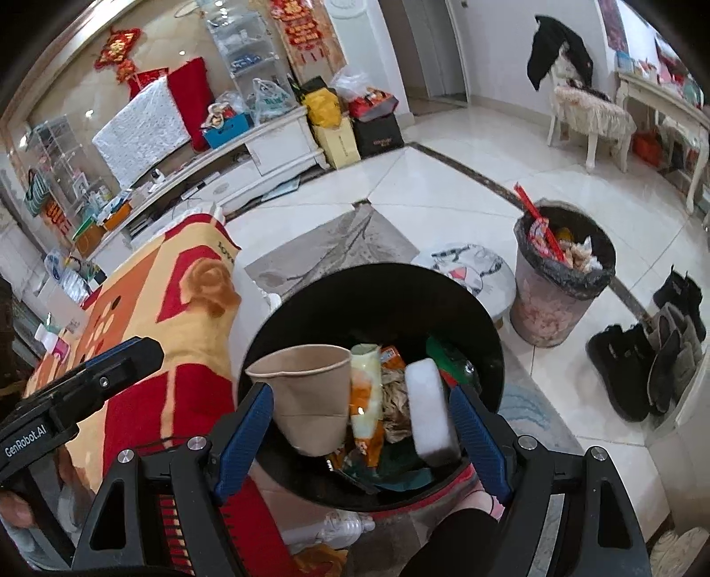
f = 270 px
Relative to the camera, the point at 496,338 sits at a depth of 6.7 inches.
The z-distance from the camera to the point at 496,211 is 38.9 inches.
The distance between the lens and the point at 268,154 is 57.3 inches.
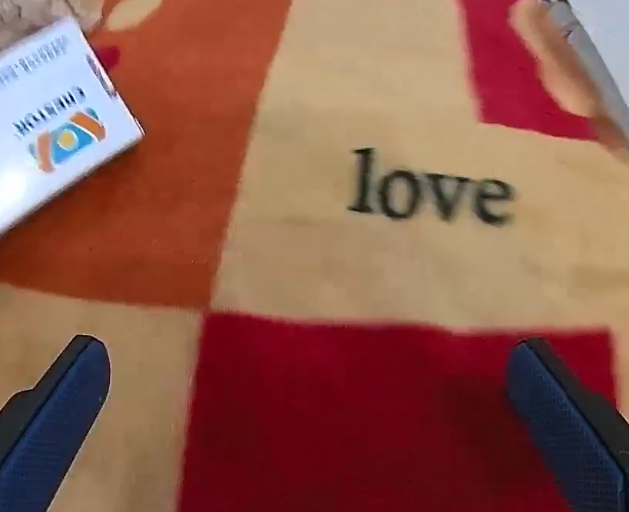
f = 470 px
Relative to the camera, the point at 64,442 sits at a depth of 3.2 inches.
The z-distance from the camera to the point at 572,141 is 5.7 inches.
The distance between the lens and the point at 514,274 is 4.6 inches.
